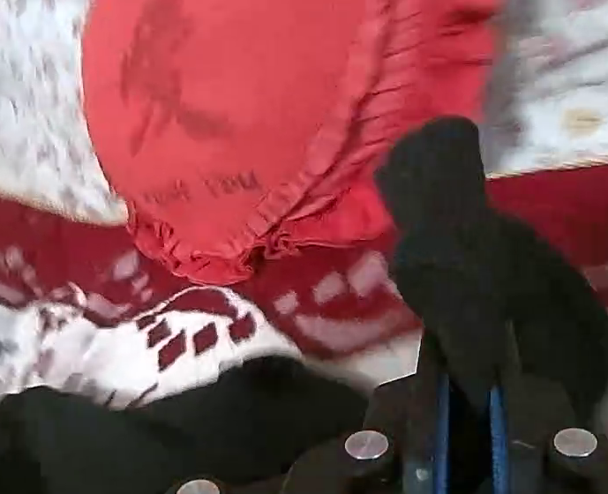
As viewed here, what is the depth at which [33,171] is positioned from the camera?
69.2cm

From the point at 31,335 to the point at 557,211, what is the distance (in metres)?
0.533

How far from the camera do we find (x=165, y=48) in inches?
14.26

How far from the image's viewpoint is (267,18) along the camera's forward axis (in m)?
0.316

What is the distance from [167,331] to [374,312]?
17.0cm

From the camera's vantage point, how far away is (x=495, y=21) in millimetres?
325

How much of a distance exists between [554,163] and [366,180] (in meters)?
0.132

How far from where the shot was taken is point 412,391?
0.325 feet

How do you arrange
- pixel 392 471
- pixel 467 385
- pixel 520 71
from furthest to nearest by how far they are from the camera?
pixel 520 71 > pixel 467 385 > pixel 392 471

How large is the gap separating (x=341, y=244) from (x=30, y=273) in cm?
44.4

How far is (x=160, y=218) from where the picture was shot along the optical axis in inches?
16.94

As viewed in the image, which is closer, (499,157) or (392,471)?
(392,471)

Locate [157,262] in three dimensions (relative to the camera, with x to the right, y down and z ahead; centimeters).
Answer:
(-12.7, 1.5, 45.7)

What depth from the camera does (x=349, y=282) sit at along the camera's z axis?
0.321m

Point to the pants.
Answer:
(450, 209)

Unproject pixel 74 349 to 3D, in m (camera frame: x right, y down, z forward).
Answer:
(-0.205, 0.090, 0.442)

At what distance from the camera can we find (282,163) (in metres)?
0.347

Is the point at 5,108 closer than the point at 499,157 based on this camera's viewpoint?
No
